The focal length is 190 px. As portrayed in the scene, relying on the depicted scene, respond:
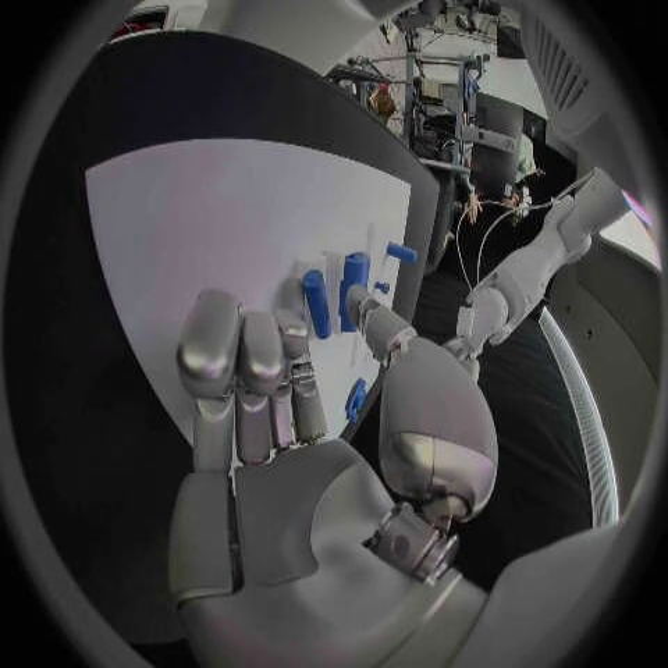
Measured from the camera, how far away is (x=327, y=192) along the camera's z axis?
14.0 cm

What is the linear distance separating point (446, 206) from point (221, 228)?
1491mm

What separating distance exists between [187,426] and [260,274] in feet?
0.330

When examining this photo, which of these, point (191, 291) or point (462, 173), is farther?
point (462, 173)

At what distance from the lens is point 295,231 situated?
0.424ft

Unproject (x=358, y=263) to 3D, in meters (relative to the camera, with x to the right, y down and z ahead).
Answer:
(0.026, -0.048, 0.158)

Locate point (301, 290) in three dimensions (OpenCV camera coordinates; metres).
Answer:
(-0.023, -0.029, 0.156)

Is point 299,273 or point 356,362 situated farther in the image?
point 356,362

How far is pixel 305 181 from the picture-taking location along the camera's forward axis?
119 millimetres

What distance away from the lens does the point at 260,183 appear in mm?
95

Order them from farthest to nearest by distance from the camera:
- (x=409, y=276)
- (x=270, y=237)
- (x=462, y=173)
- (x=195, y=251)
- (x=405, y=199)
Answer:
(x=462, y=173), (x=409, y=276), (x=405, y=199), (x=270, y=237), (x=195, y=251)

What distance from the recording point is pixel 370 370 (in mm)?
425

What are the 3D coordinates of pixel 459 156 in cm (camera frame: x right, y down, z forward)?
(80.4, -87.0, 78.9)

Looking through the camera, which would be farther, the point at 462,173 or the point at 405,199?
the point at 462,173

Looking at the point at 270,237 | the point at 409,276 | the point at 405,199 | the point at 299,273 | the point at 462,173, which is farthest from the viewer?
the point at 462,173

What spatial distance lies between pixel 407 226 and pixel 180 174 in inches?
14.40

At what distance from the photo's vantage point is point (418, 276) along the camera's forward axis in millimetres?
577

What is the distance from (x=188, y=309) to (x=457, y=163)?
4.558 ft

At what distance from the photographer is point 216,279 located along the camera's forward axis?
0.095 metres

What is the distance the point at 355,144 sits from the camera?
0.143 meters

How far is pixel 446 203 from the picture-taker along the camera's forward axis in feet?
3.481

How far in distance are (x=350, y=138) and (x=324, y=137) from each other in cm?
3.6

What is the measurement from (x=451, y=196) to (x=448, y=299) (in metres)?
0.919
